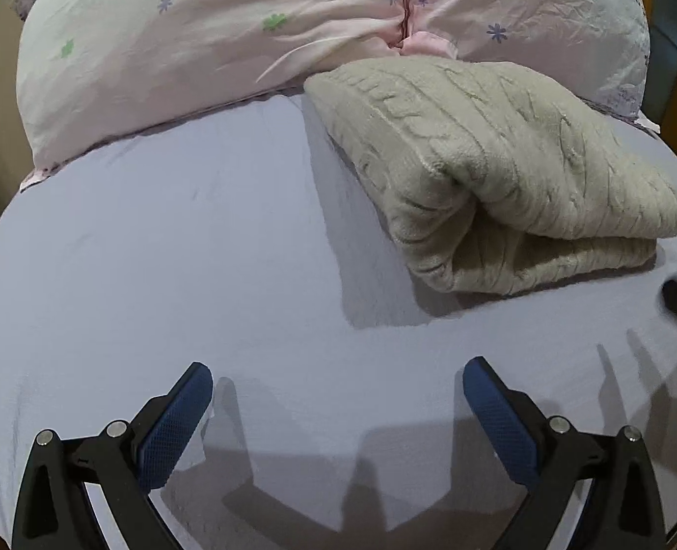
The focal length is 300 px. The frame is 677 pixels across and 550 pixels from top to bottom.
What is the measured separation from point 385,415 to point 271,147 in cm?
18.1

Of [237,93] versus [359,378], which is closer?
[359,378]

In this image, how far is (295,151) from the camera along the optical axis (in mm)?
192

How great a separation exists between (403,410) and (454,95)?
0.117 metres

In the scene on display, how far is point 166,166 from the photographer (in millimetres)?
200

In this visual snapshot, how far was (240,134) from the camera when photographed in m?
0.212

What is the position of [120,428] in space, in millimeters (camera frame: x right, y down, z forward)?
(-61, 43, 61)

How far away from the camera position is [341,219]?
0.153 metres

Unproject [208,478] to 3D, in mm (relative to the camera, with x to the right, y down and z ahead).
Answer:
(-49, 77, 88)

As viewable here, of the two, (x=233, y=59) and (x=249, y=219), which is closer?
(x=249, y=219)

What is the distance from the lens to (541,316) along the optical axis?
0.116 meters

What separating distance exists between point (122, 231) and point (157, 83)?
168 mm

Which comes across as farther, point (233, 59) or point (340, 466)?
point (233, 59)

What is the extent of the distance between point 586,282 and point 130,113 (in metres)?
0.404

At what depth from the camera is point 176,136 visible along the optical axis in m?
0.225

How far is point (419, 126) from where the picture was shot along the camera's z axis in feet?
0.272

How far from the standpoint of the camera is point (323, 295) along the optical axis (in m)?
0.130

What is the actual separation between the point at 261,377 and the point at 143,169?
0.680 feet

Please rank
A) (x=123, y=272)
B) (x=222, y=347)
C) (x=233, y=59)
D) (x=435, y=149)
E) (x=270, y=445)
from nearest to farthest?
(x=435, y=149)
(x=270, y=445)
(x=222, y=347)
(x=123, y=272)
(x=233, y=59)

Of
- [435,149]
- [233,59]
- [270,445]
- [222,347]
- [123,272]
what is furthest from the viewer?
[233,59]

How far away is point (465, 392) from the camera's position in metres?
0.102

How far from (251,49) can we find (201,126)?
0.088m

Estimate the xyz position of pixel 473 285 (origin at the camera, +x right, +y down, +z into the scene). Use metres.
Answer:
(0.052, 0.004, 0.109)
